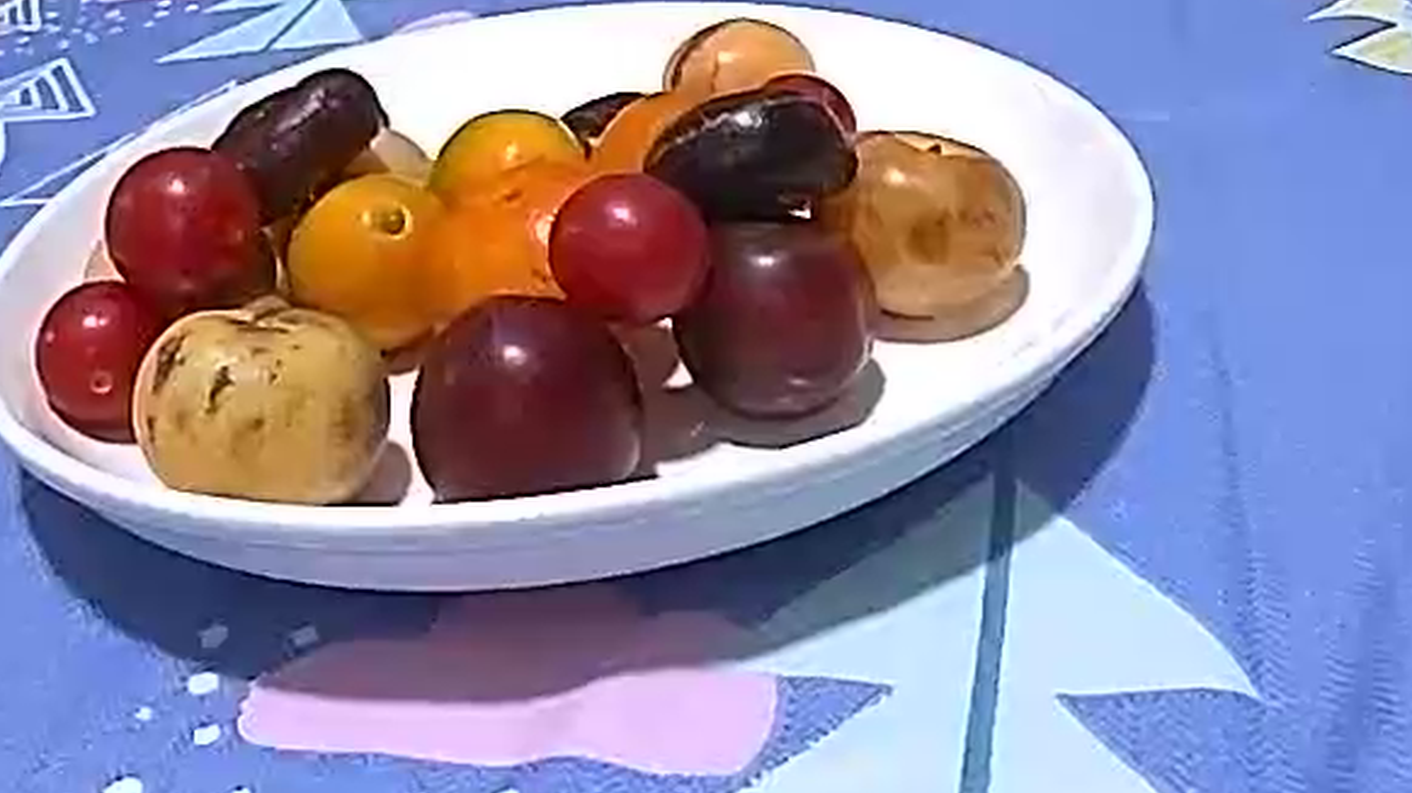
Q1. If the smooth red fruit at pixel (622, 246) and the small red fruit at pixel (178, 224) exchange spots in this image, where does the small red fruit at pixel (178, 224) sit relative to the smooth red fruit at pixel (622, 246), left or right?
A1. right

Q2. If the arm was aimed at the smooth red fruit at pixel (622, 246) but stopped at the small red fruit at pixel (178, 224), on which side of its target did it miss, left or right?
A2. left

